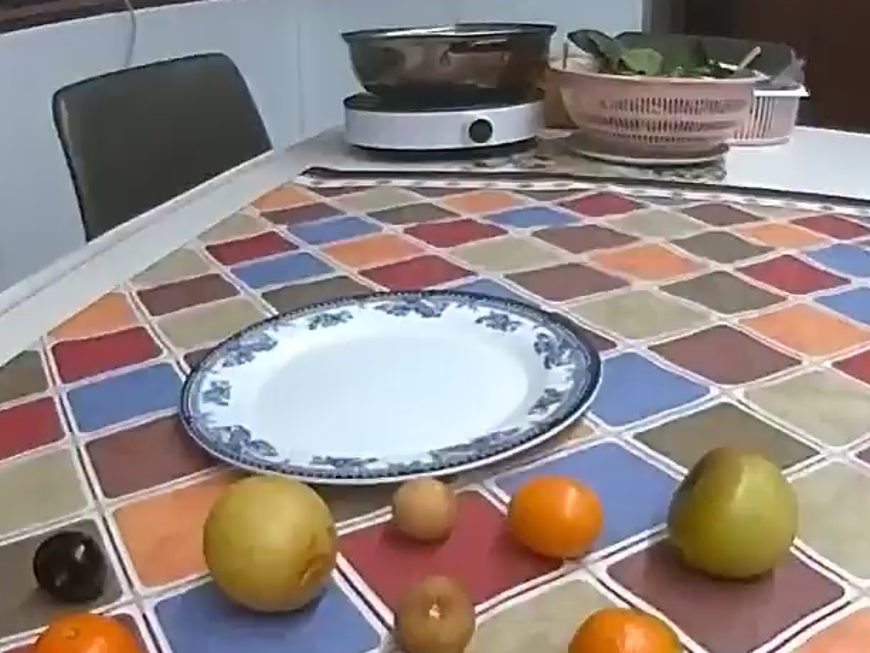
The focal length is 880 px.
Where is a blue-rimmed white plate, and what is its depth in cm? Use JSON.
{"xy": [428, 381], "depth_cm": 46.4}
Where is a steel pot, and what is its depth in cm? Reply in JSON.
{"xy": [396, 61], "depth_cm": 94.7}
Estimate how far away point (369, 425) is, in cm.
42.2
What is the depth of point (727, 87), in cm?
86.8
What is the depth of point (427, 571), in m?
0.328
